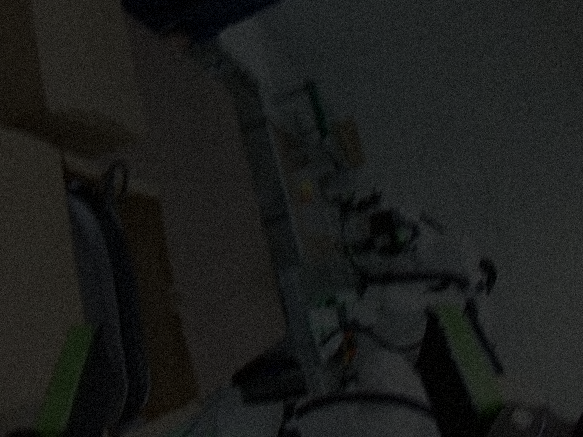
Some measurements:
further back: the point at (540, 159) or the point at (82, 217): The point at (540, 159)
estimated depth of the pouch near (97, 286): 43.8cm
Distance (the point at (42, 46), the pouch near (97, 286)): 20.4cm
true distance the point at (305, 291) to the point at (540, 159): 219.4cm
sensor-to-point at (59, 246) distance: 38.1cm
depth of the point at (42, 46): 40.7cm
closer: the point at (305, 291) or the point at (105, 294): The point at (105, 294)
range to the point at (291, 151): 229.0cm
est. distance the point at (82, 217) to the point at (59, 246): 5.7cm
